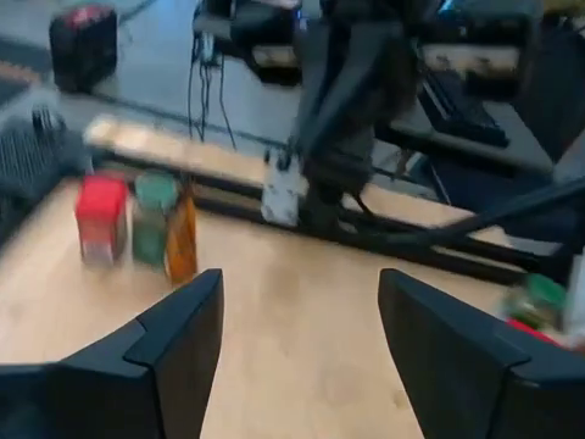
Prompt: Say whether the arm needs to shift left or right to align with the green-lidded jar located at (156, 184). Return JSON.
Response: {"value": "left"}

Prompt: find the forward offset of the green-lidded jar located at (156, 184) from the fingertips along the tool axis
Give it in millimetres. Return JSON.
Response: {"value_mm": 312}

